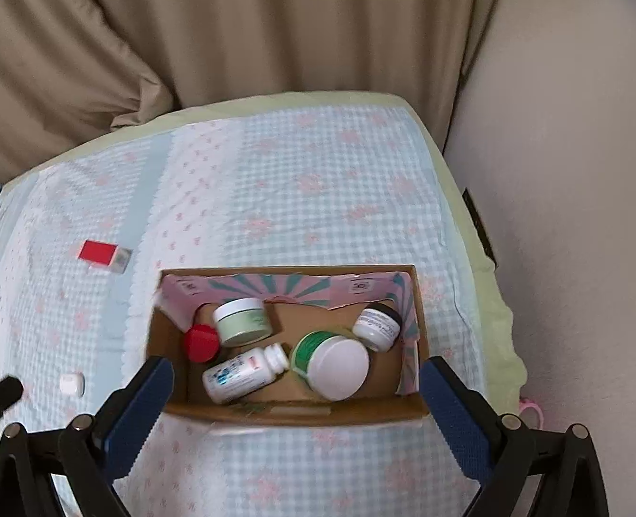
<question>Find the depth of the green-labelled white-lidded jar at <332, 364>. Report lengths in centimeters.</question>
<answer>29.8</answer>
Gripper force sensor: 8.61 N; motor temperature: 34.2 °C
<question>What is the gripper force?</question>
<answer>The gripper force is 8.61 N.</answer>
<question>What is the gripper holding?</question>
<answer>The gripper isn't holding anything.</answer>
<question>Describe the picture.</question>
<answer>An open gripper is over a bed with a pale blue checked floral cover, where an open cardboard box holds several bottles and jars.</answer>
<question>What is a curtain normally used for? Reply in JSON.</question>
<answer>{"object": "curtain", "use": "covering a window to block light and give privacy"}</answer>
